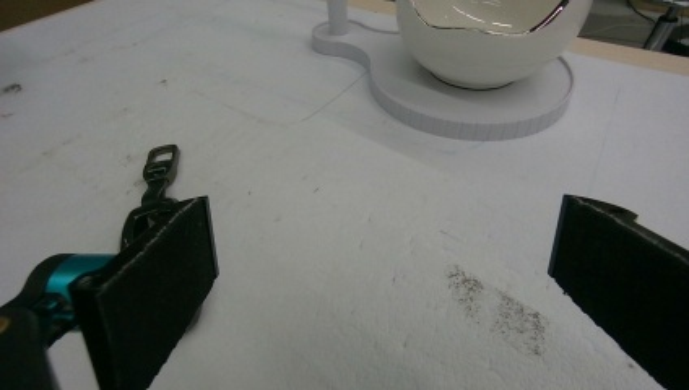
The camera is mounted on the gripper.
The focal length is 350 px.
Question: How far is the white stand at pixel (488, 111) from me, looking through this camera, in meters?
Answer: 0.262 meters

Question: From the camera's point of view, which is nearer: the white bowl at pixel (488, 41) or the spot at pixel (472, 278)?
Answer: the spot at pixel (472, 278)

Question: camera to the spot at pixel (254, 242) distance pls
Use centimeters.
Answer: 20.6 centimeters

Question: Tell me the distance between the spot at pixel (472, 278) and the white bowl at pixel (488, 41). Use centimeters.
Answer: 15.0 centimeters

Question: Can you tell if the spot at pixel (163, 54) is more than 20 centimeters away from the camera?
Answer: yes

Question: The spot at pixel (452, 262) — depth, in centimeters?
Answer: 19.0 centimeters

